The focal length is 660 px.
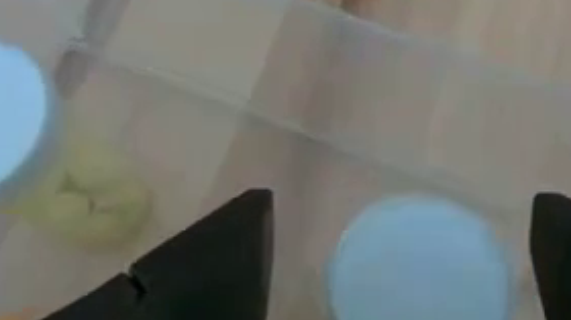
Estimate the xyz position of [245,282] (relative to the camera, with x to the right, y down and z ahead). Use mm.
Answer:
(-5, 16, 91)

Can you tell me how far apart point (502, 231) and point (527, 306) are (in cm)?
1.8

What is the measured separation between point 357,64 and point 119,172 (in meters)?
0.07

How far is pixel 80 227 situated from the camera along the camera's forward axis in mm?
154

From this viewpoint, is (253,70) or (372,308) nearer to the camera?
(372,308)

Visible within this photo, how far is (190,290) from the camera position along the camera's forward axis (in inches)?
2.89

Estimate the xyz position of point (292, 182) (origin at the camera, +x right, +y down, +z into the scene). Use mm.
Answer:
(2, 5, 165)

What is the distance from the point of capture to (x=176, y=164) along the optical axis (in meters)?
0.17

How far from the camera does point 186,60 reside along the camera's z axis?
17.7 cm

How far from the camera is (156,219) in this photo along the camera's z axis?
16.6cm

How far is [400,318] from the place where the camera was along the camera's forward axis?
0.10 meters

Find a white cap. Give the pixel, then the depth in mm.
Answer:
(414, 290), 96 mm

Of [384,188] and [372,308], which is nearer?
[372,308]

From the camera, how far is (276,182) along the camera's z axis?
16.5 cm

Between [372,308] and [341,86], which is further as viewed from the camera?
[341,86]

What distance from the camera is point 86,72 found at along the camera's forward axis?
0.18 metres

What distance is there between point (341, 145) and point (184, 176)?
0.04m

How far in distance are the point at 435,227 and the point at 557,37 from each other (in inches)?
3.81
